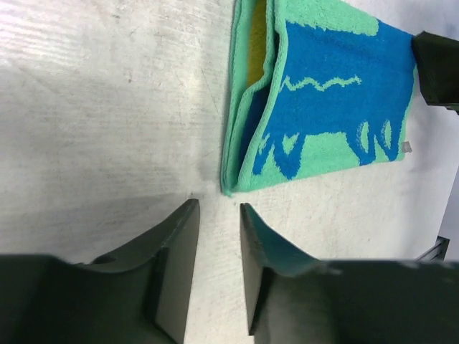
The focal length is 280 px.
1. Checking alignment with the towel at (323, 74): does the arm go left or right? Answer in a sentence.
Relative to my fingers, the towel at (323, 74) is on my right.
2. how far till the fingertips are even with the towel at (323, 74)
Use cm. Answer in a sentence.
Depth-wise, along the approach, the towel at (323, 74) lies in front of the fingers by 9.8 centimeters.
